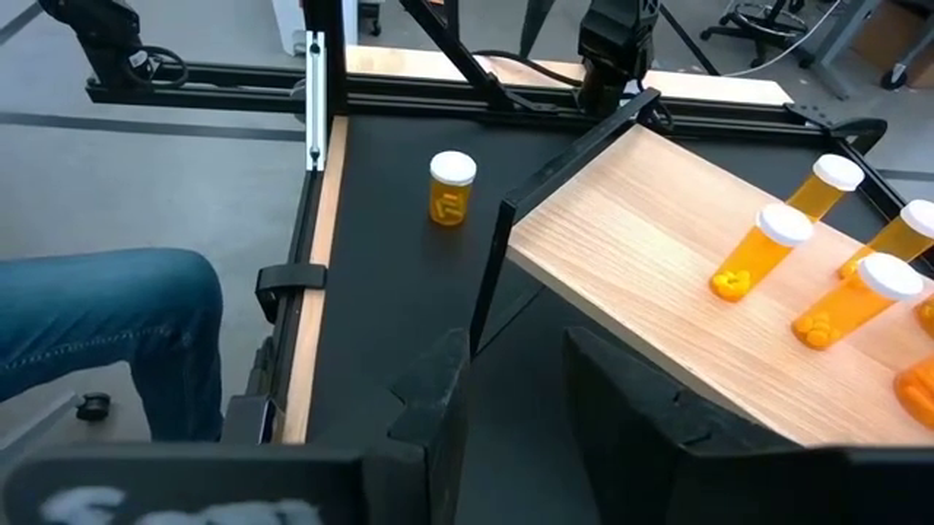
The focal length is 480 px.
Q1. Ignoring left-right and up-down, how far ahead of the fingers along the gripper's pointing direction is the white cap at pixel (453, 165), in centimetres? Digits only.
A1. 37.4

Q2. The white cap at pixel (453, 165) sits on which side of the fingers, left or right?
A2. left

